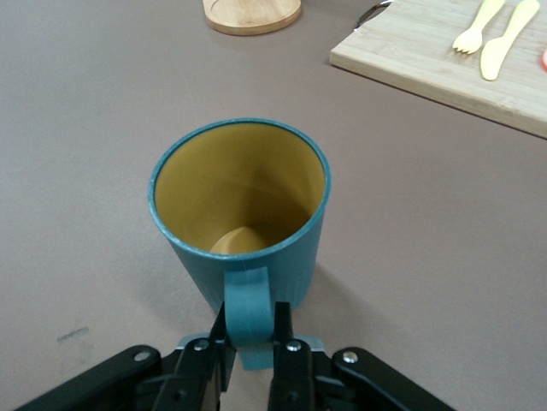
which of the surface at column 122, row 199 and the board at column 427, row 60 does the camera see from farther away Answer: board at column 427, row 60
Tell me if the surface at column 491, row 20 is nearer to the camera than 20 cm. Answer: no
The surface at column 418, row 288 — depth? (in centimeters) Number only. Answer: 22.1
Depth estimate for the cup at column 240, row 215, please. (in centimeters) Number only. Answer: 22.7
